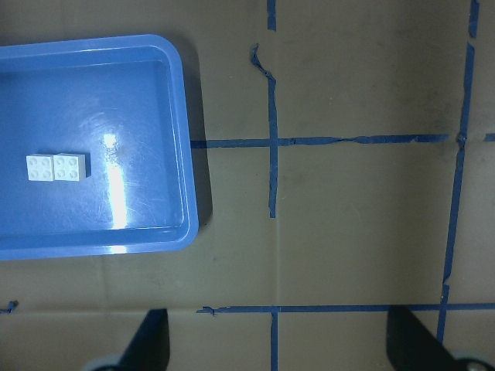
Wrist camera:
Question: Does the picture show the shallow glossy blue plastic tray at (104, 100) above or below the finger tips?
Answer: Above.

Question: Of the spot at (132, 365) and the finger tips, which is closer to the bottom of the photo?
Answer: The spot at (132, 365).

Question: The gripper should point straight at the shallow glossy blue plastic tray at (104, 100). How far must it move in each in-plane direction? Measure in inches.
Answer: Left 7.7 inches, up 5.5 inches.

